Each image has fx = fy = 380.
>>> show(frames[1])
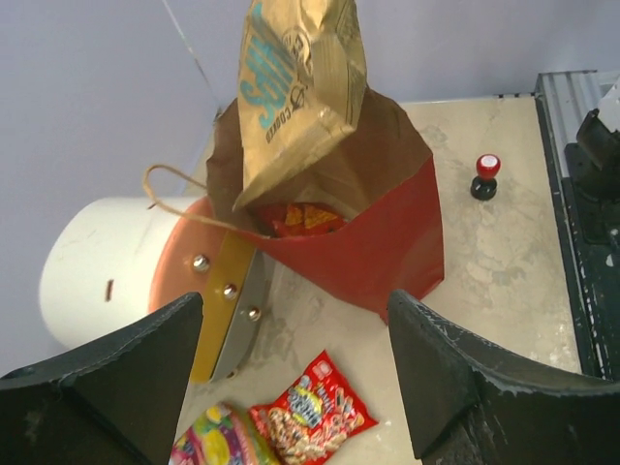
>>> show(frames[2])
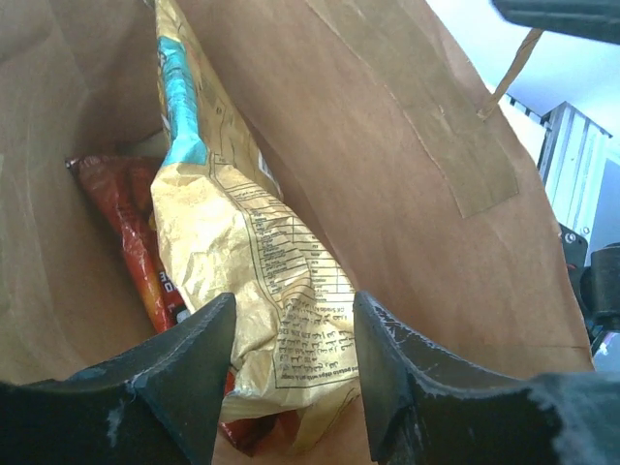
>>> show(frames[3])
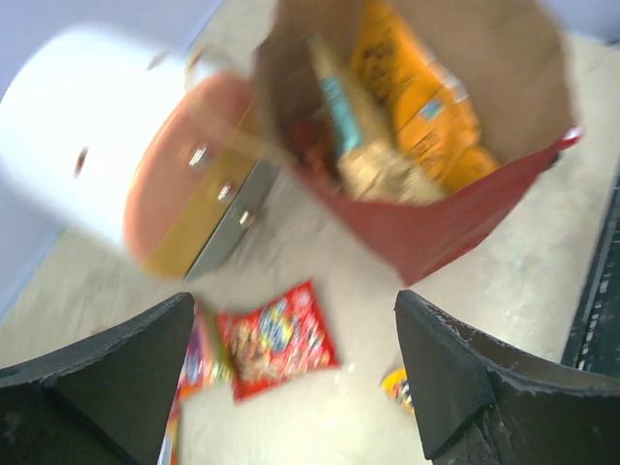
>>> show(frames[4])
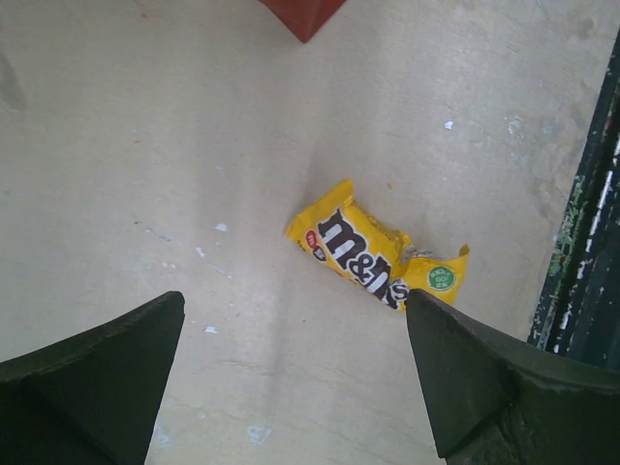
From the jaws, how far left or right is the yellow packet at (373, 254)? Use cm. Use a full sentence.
The lateral shift required before the jaws line up with the yellow packet at (373, 254) is 4.2 centimetres to the right.
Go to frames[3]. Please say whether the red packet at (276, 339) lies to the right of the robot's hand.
No
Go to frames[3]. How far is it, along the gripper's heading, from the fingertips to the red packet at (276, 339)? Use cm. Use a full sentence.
Along the gripper's pointing direction, the red packet at (276, 339) lies ahead of the fingertips by 13.6 centimetres.
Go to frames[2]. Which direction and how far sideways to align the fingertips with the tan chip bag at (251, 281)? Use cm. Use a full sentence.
In the left-right direction, the tan chip bag at (251, 281) is displaced from the claw by 1.7 centimetres to the left.
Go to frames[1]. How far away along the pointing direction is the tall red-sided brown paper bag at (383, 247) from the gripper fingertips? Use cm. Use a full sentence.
The forward distance from the fingertips along the approach axis to the tall red-sided brown paper bag at (383, 247) is 17.4 centimetres.
